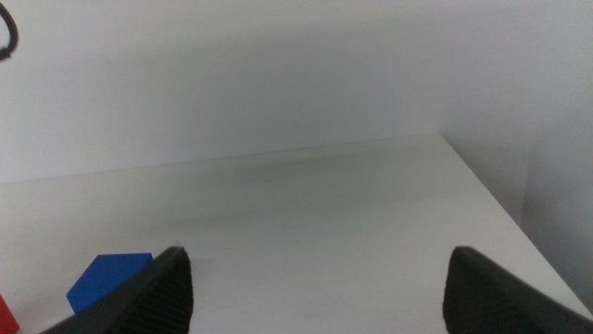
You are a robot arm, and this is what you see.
To be in line with the blue cube, the fingertips should slide 16.0 cm left.
Relative to the camera, the blue cube sits at a depth of 35.2 cm.
